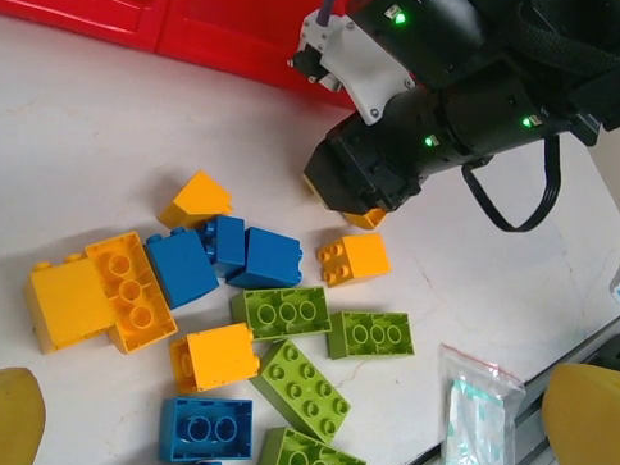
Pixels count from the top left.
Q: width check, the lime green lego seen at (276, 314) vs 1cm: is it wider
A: Yes
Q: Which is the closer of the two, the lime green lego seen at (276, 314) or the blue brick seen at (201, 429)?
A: The blue brick
